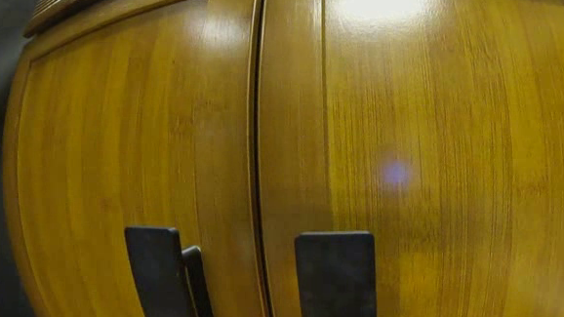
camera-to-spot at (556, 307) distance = 11 cm
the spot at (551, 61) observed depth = 12 cm
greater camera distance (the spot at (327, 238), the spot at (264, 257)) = the spot at (264, 257)
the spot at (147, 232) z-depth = 13 cm
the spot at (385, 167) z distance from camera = 14 cm
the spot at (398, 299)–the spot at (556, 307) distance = 11 cm
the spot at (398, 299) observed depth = 14 cm
